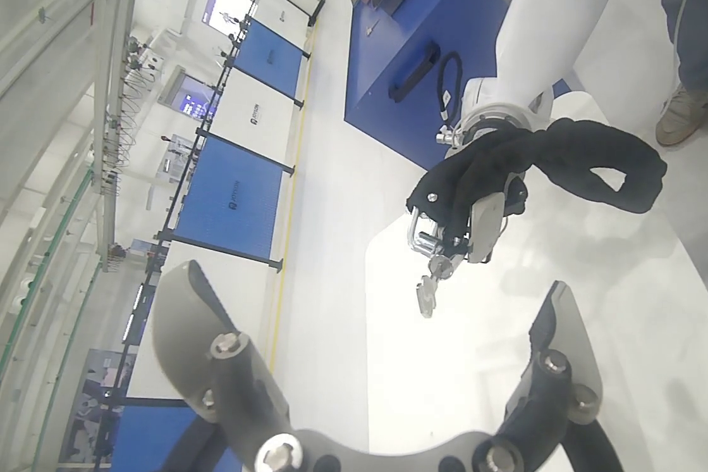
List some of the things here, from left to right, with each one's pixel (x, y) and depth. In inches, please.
- display screen: [193, 98], 180.2 in
- blue partition panel: [231, 202], 134.1 in
- white partition panel: [241, 285], 125.4 in
- white partition panel: [254, 116], 160.6 in
- blue partition panel: [265, 55], 181.5 in

